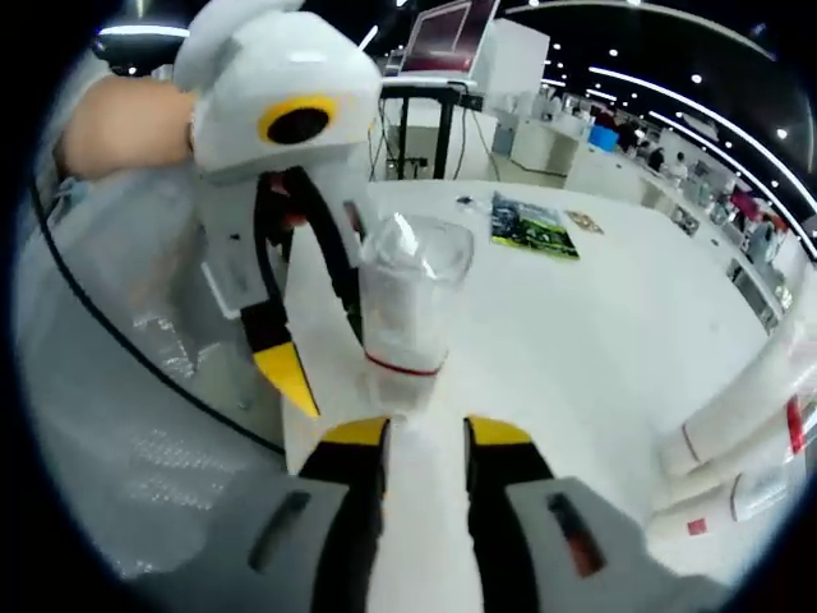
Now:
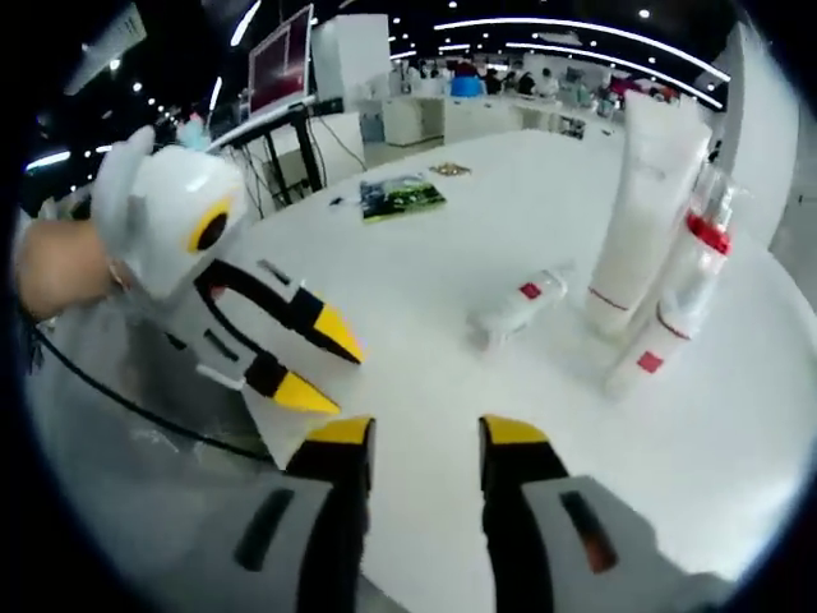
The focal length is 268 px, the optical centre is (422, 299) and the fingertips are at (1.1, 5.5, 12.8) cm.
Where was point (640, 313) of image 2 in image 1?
[708, 473]
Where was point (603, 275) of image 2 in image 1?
[700, 419]
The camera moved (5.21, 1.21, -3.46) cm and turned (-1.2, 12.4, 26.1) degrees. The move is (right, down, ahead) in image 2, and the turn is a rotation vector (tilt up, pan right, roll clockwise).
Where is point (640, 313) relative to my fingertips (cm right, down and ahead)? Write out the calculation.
Match in image 1: (708, 473)
Lens distortion: too large to triangulate
Estimated depth ≈ 15.7 cm
Right of the camera ≈ 16.9 cm
Down from the camera ≈ 1.1 cm
From the fingertips = (right, down, depth) - fingertips = (16.9, 1.1, 15.7) - (1.1, 5.5, 12.8) = (15.8, -4.4, 2.9) cm
Between the fingers? no
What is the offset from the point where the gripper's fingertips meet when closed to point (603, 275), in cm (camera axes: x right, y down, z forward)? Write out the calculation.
Match in image 1: (700, 419)
Lens distortion: large, but it mostly cancels out here
Without the rotation = (700, 419) rotated by (1.2, -12.4, -26.1) degrees = (618, 294)
Disparity in y = 294 - 275 = 19 px
Pixels from centre = 294 - 299 = -5 px
Depth = (focal length * move down - pixels from centre * move ahead) / disparity = (268 * 1.21 - (-5) * (-3.46)) / 19 = (324.28 - 17.3) / 19 = 306.98 / 19 = 16.2 cm
Right of the camera ≈ 13.1 cm
Down from the camera ≈ -1.8 cm
From the fingertips = (right, down, depth) - fingertips = (13.1, -1.8, 16.2) - (1.1, 5.5, 12.8) = (12.0, -7.3, 3.4) cm
Between the fingers? no
